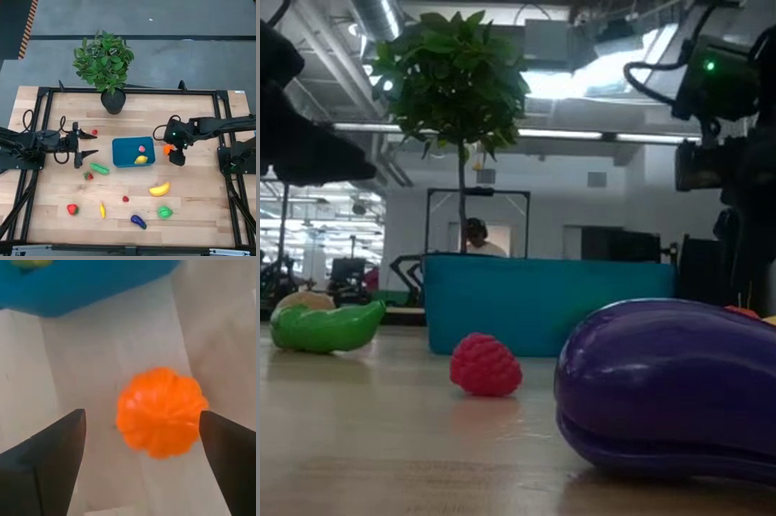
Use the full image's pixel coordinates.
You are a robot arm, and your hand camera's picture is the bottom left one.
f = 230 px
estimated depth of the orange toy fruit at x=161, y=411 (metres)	0.123
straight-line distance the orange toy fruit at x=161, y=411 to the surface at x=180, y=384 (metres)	0.019
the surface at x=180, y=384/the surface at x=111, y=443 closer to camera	surface at x=180, y=384
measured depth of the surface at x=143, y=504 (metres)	0.162
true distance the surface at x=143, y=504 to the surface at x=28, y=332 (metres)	0.147
